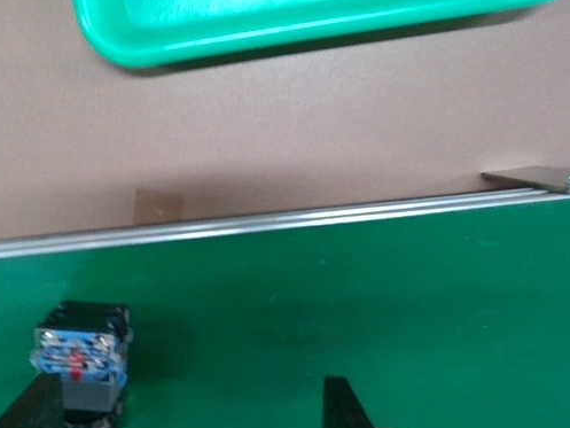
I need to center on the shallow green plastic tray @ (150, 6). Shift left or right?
left
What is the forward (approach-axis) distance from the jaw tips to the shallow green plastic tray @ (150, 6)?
9.8 centimeters
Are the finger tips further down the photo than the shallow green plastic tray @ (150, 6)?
yes
